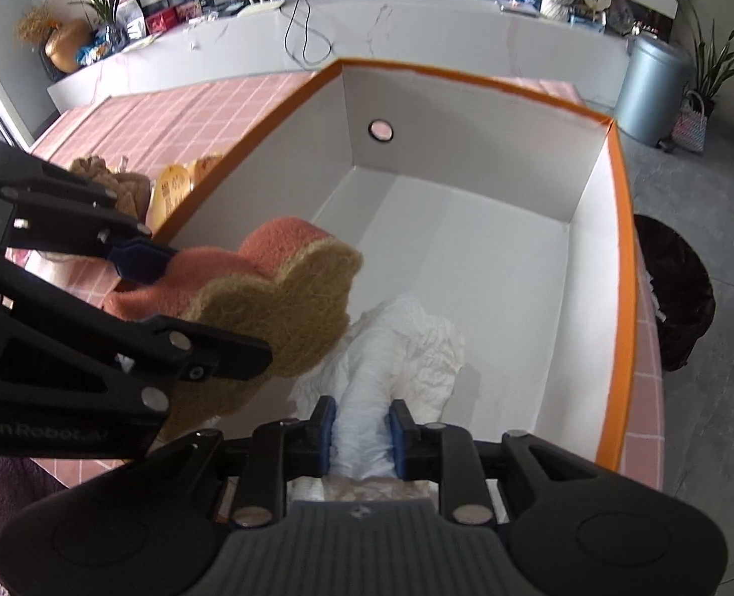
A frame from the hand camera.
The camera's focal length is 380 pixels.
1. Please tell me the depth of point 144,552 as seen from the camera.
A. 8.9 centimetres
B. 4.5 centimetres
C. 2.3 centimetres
B.
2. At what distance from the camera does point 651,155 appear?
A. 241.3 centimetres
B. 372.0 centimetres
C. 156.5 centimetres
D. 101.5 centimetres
D.
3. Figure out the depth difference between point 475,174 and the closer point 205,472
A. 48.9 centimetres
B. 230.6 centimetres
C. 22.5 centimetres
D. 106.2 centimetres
C.
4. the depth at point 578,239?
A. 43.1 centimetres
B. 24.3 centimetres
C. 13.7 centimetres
B.
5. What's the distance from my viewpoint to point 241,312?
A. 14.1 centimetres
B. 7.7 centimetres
A.
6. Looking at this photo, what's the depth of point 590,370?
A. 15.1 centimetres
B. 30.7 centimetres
A.
